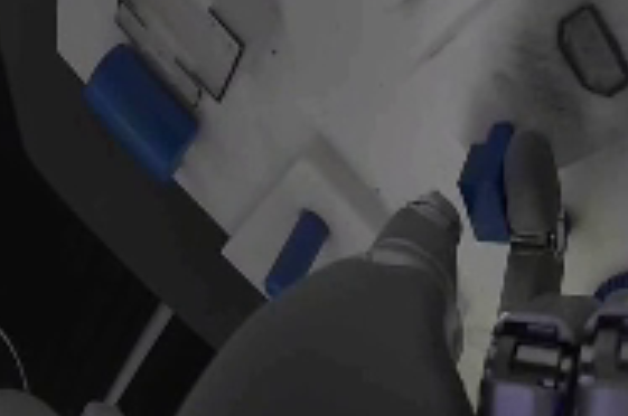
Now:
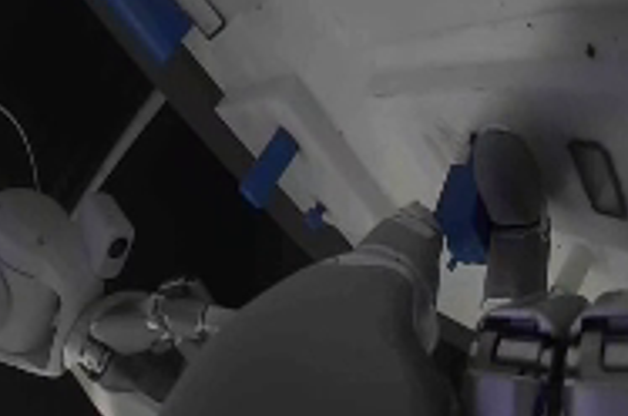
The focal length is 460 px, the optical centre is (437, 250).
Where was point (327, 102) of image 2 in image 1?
[360, 150]
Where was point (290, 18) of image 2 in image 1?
[314, 38]
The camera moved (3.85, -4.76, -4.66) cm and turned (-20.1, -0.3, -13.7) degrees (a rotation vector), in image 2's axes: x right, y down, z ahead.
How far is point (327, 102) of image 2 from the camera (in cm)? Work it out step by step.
Same point in image 1: (360, 150)
Lens distortion: too large to triangulate
Depth by eye ~ 21.6 cm
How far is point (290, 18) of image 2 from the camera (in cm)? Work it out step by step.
Same point in image 1: (314, 38)
Lens distortion: too large to triangulate
Depth by eye ~ 17.6 cm
